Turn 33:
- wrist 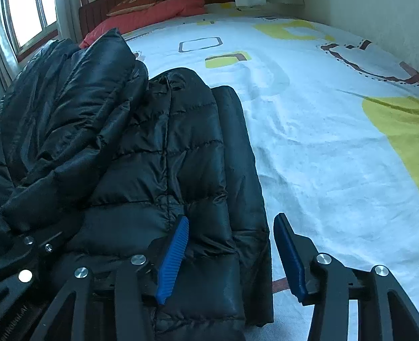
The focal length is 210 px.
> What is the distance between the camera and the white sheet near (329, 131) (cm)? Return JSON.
{"answer_cm": 17.6}
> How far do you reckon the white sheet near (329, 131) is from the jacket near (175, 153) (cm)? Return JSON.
{"answer_cm": 14.6}
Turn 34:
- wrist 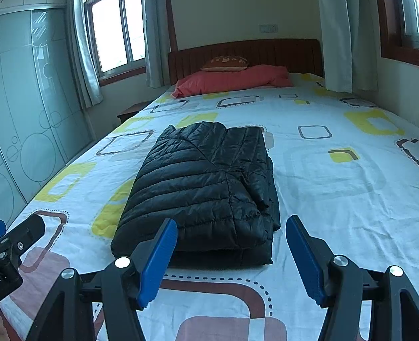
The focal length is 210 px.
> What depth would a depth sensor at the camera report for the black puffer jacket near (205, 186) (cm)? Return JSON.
{"answer_cm": 31.1}
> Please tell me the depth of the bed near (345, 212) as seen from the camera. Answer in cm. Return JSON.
{"answer_cm": 31.1}
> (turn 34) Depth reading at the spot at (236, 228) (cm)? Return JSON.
{"answer_cm": 23.9}
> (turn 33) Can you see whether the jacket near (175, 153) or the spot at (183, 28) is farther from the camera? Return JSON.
{"answer": "spot at (183, 28)"}
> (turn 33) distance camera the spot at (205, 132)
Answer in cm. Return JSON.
{"answer_cm": 16.1}
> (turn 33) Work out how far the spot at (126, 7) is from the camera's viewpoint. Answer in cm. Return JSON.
{"answer_cm": 100.4}
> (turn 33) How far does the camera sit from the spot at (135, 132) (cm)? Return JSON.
{"answer_cm": 17.6}
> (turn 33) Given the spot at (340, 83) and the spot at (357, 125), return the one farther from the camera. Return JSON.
{"answer": "spot at (340, 83)"}
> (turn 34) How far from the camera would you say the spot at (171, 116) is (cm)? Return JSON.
{"answer_cm": 107.5}
